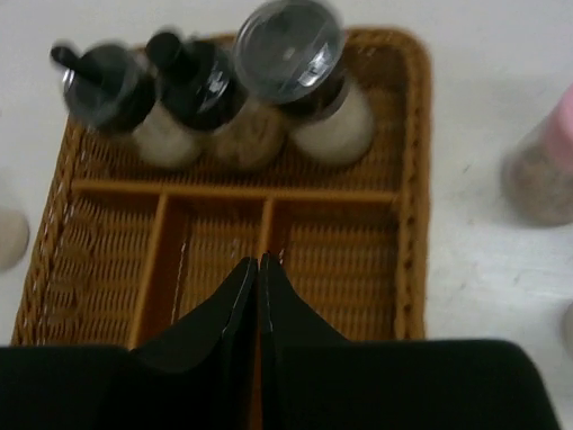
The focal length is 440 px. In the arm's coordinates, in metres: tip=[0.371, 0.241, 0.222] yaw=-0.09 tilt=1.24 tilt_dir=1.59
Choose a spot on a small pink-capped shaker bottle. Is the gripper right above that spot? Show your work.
Small pink-capped shaker bottle: pixel (569, 164)
Going straight down, the gripper lands at: (347, 320)
Gap right in the image ≈ 0.134 m
Gap up in the image ≈ 0.066 m
Image right, in the arm's axes = (cos(yaw), sin(yaw)) = (cos(-0.09), sin(-0.09)) = (0.996, -0.090)
Image up, in the arm's axes = (-sin(yaw), cos(yaw)) = (0.090, 0.996)
Move = gap right · image right + gap up · image up = 0.134 · (0.996, -0.090) + 0.066 · (0.090, 0.996) = (0.139, 0.054) m
Goal = tip + move = (0.371, 0.241) + (0.139, 0.054) = (0.510, 0.295) m
Distance to move = √(0.139² + 0.054²) = 0.149 m
Lined up (within 0.02 m)? 0.149 ≥ 0.02, so no
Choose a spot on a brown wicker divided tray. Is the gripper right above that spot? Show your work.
Brown wicker divided tray: pixel (139, 241)
Going straight down, the gripper lands at: (347, 320)
Gap right in the image ≈ -0.175 m
Gap up in the image ≈ 0.073 m
Image right, in the arm's axes = (cos(yaw), sin(yaw)) = (cos(-0.09), sin(-0.09)) = (0.996, -0.090)
Image up, in the arm's axes = (-sin(yaw), cos(yaw)) = (0.090, 0.996)
Move = gap right · image right + gap up · image up = -0.175 · (0.996, -0.090) + 0.073 · (0.090, 0.996) = (-0.168, 0.088) m
Goal = tip + move = (0.371, 0.241) + (-0.168, 0.088) = (0.203, 0.329) m
Distance to move = √((-0.168)² + 0.088²) = 0.190 m
Lined up (within 0.02 m)? 0.190 ≥ 0.02, so no
